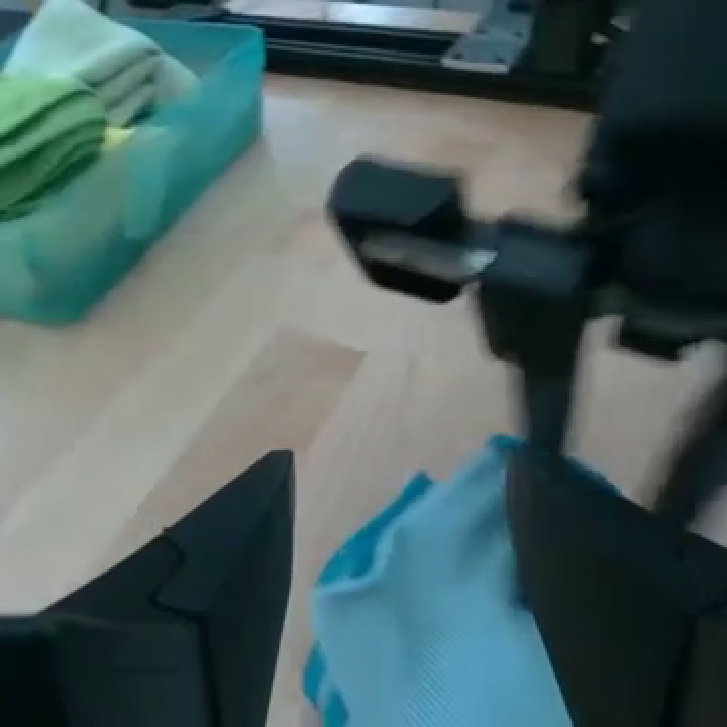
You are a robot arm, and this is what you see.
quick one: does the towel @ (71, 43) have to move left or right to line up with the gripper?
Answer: right
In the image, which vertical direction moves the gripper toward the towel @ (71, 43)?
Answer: up
